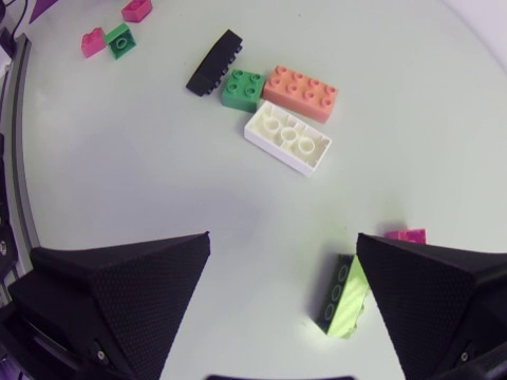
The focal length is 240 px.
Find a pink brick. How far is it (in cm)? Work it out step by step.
Location: (301, 94)
Edge pixels: (266, 80), (333, 106)
Span in the image = √((333 − 266)² + (106 − 80)²) = 72 px
Actual span ≈ 6.2 cm
Distance = focal length × actual span ÷ span in the image = 240 × 6.2 ÷ 72 = 20.7 cm
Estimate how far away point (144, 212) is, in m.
0.170
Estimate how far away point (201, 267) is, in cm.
10.0
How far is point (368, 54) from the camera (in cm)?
25.9
